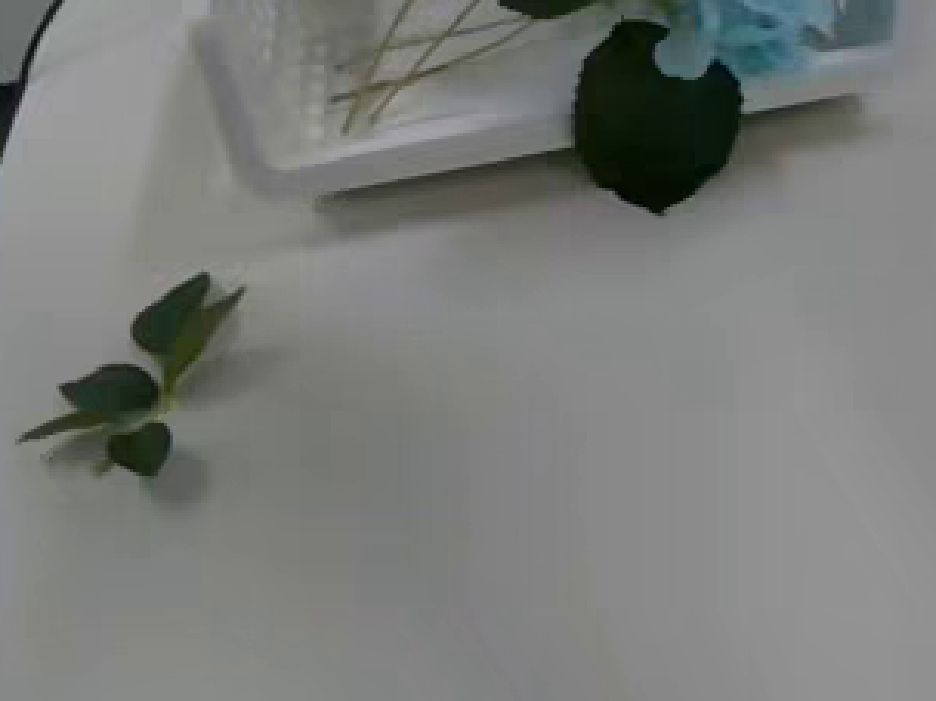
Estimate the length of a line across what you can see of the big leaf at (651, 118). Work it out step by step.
Physical span ≈ 8.3 cm
Endpoints: (582, 75), (723, 164)
Span in pixels = √((723 - 582)² + (164 - 75)²) = 167 px
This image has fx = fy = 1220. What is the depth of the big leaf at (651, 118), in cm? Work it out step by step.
Distance = focal length · physical span / span in pixels = 1220 · 8.3 / 167 = 60.6 cm
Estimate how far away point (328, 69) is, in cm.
74.8
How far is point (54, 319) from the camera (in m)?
0.63
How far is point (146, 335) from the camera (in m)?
0.59
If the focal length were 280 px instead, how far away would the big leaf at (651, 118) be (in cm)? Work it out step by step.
Distance = focal length · physical span / span in pixels = 280 · 8.3 / 167 = 13.9 cm
